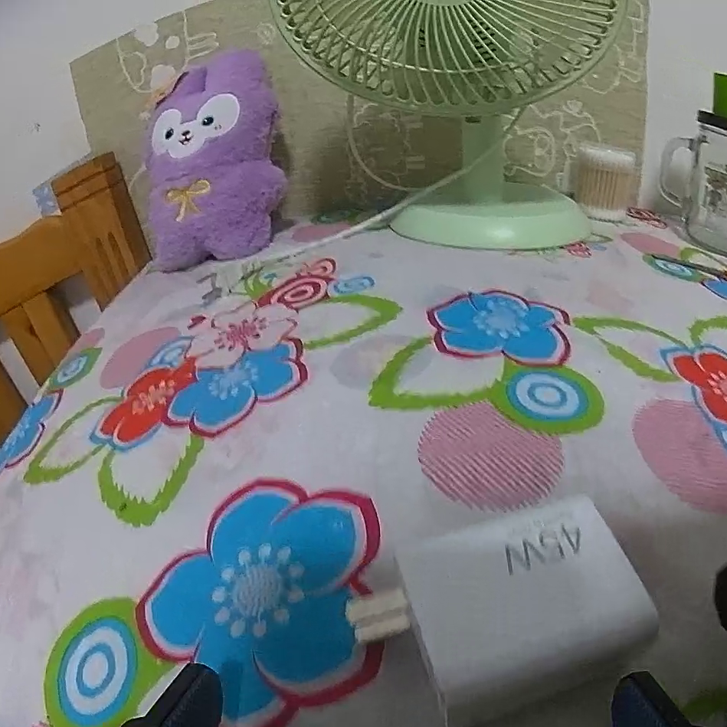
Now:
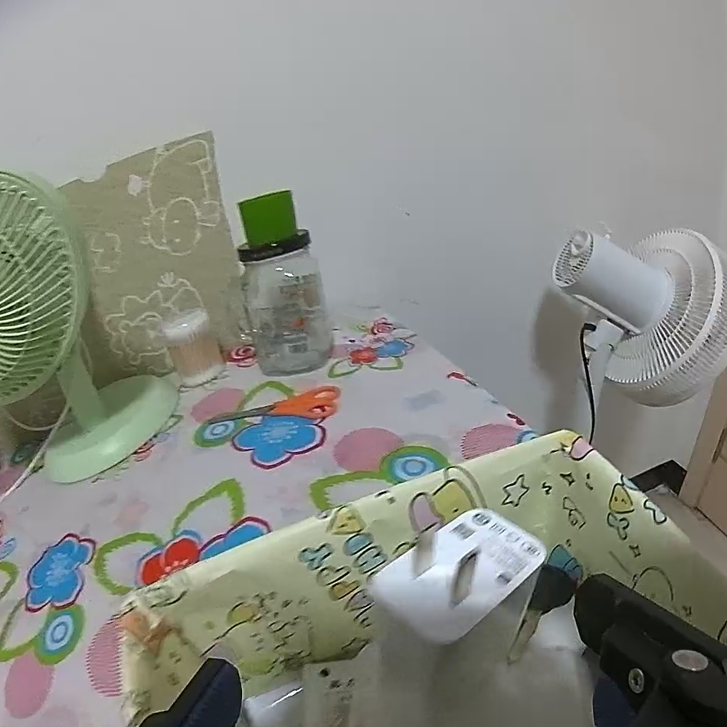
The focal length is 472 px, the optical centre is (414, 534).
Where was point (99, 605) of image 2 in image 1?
[620, 381]
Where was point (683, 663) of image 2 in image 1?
on the gripper
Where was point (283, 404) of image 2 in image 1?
out of view
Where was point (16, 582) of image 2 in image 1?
[399, 318]
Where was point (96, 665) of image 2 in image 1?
[659, 457]
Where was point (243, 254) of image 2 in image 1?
[705, 117]
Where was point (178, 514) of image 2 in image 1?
[688, 325]
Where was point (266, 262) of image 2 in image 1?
out of view
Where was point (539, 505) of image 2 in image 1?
out of view
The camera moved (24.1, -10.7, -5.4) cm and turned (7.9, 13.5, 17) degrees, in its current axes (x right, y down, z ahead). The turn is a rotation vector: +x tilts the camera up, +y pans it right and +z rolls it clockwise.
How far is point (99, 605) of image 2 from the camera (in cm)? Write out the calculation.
Same point in image 1: (620, 381)
Lens distortion: too large to triangulate
Depth ≈ 26.7 cm
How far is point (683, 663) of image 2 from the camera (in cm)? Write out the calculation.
Same point in image 1: it moves with the camera, so can't triangulate
Depth ≈ 7.1 cm
